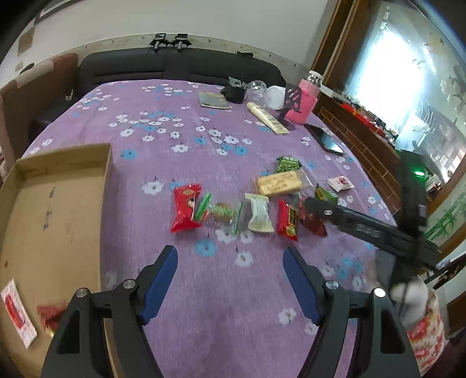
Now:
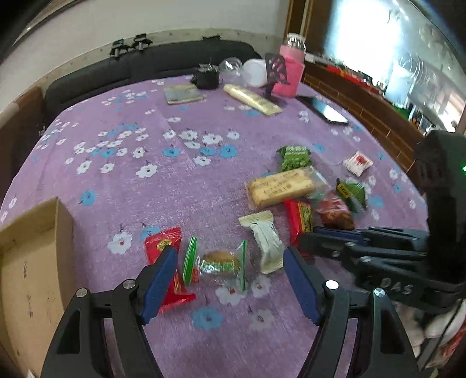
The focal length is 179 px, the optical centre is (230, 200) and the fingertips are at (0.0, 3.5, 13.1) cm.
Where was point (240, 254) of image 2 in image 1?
[237, 209]
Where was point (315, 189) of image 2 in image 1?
[303, 189]
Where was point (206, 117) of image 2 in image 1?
[229, 123]
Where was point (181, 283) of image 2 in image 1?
[194, 218]
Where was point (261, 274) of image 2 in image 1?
[248, 229]
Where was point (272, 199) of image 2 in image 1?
[272, 194]
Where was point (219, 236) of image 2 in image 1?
[225, 198]
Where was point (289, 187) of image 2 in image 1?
[285, 186]
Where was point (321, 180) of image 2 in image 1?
[308, 181]
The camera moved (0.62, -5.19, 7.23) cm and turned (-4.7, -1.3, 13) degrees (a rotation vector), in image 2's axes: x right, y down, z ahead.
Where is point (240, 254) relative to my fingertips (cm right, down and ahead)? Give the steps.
Same point in image 1: (237, 209)
Lens distortion: small
Corrected for the turn = (237, 209) rotated by (4.7, 1.3, -13) degrees = (241, 192)
Parallax in y = 192 − 254 = -62 px
Pixels from centre = 192 − 200 = -8 px
Depth = (focal length × move down − pixels from centre × move ahead) ÷ parallax = (179 × (-5.19) − (-8) × 7.23) ÷ (-62) = (-929.01 − (-57.84)) ÷ (-62) = -871.17 ÷ (-62) = 14.1 cm
Right of the camera ≈ 0.8 cm
Down from the camera ≈ 4.4 cm
Offset = (right, down, depth) − fingertips = (0.8, 4.4, 14.1) − (0.0, 3.5, 13.1) = (0.8, 0.9, 1.0) cm
Is that point where the fingertips would close? maybe
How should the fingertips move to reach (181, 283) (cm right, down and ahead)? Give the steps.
Same point in image 1: (194, 218)
Lens distortion: too large to triangulate
Depth by eye ≈ 12.2 cm
Right of the camera ≈ -3.7 cm
Down from the camera ≈ 6.3 cm
Offset = (right, down, depth) − fingertips = (-3.7, 6.3, 12.2) − (0.0, 3.5, 13.1) = (-3.7, 2.8, -0.9) cm
Is that point where the fingertips would close? no
